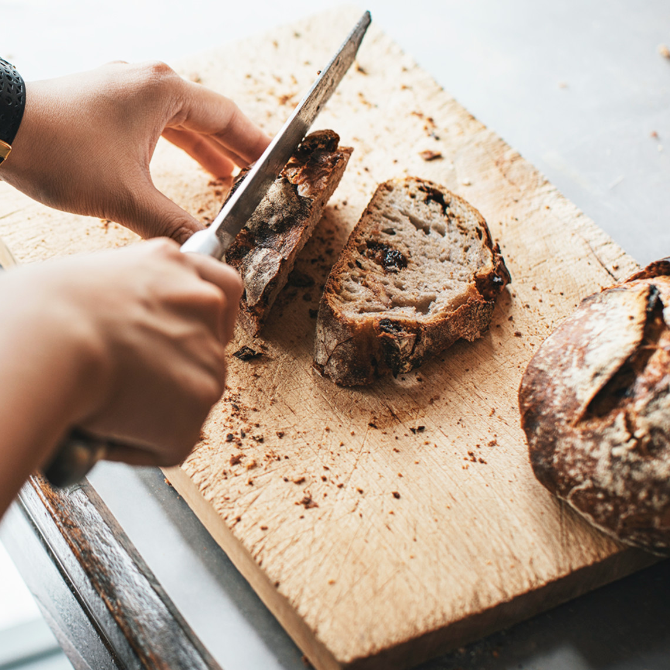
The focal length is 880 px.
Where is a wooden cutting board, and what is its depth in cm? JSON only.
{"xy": [385, 453], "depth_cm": 43.5}
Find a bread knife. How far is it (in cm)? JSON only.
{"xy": [226, 229], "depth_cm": 41.9}
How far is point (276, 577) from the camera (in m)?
0.39
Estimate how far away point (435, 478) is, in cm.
42.6
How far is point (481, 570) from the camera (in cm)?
39.5
